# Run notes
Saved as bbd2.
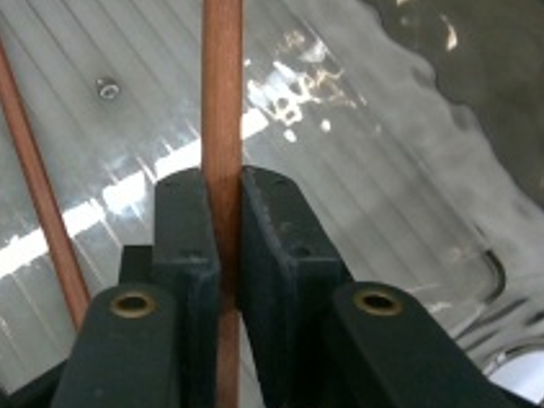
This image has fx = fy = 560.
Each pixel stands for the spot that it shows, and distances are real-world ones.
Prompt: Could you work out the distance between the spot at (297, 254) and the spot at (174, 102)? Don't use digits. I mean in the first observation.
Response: Twelve centimetres

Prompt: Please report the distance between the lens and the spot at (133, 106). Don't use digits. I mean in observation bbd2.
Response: Eighteen centimetres

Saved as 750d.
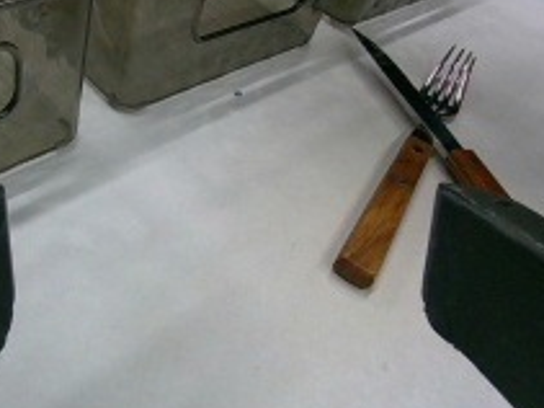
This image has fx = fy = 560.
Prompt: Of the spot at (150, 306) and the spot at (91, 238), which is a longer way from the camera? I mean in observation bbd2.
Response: The spot at (91, 238)

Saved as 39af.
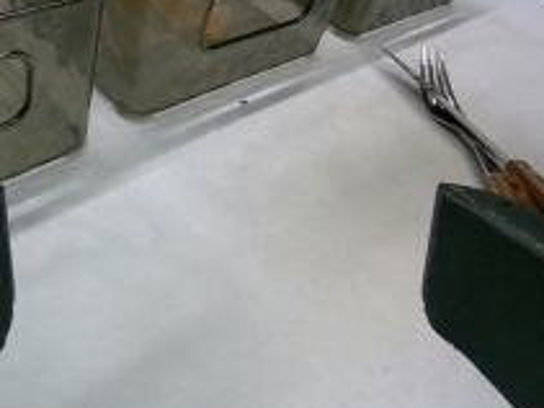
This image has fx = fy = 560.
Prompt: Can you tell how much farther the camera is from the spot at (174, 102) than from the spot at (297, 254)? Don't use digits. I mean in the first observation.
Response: Eleven centimetres

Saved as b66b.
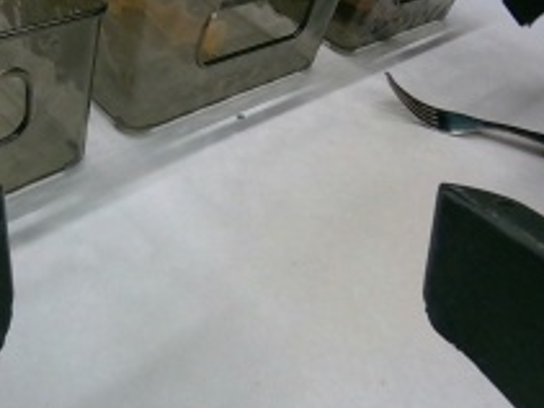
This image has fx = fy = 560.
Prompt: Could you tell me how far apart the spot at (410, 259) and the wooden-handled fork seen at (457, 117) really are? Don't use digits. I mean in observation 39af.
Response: Twelve centimetres

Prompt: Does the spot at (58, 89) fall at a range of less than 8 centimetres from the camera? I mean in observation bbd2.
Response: No

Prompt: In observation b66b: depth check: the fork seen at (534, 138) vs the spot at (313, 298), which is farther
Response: The fork seen at (534, 138)

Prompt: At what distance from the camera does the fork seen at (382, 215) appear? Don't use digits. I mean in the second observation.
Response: Twenty-five centimetres

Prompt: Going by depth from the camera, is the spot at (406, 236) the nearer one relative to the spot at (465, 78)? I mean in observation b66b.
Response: Yes

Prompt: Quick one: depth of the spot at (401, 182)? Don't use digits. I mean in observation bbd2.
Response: Twenty centimetres

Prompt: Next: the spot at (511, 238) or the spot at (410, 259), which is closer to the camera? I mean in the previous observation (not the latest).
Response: The spot at (511, 238)

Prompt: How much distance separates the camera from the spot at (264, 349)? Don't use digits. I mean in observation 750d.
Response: Twenty centimetres

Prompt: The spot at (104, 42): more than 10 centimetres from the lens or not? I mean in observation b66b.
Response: Yes

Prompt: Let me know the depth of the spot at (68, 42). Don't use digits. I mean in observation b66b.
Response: Nineteen centimetres

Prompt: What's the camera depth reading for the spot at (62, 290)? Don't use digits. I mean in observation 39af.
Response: Nineteen centimetres

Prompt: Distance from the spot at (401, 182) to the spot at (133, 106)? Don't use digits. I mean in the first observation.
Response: Nine centimetres

